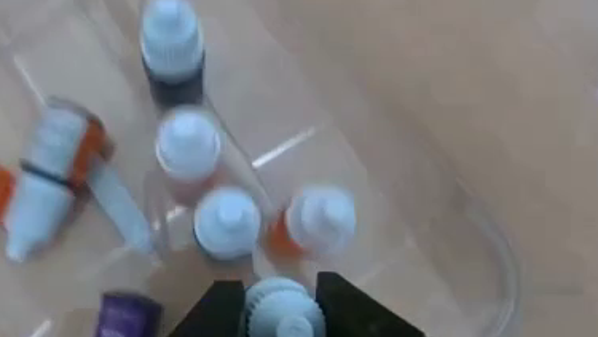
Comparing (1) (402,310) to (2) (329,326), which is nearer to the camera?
(2) (329,326)

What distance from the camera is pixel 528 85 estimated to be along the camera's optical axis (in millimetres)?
198

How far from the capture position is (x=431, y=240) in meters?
0.179

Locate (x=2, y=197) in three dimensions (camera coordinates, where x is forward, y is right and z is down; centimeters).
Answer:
(14.4, -8.8, 0.8)

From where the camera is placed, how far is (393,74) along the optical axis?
19.0 cm

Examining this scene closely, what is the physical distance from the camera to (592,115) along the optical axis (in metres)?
0.200

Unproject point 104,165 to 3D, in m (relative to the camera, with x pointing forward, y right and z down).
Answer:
(0.164, -0.064, -0.001)

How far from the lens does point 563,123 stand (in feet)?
0.647

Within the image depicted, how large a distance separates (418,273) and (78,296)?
0.111m

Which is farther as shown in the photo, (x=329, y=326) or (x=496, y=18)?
(x=496, y=18)

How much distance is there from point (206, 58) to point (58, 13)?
0.054 m

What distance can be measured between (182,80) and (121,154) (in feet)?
0.111

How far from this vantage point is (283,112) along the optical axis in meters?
0.180

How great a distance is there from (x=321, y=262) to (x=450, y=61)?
86 mm

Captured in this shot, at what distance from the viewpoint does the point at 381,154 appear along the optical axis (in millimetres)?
183

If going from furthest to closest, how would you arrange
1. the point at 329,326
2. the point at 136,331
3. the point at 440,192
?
the point at 440,192, the point at 136,331, the point at 329,326

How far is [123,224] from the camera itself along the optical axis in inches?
6.35

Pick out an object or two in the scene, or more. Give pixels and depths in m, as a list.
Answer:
- small white-capped bottle (281, 320): 0.086 m
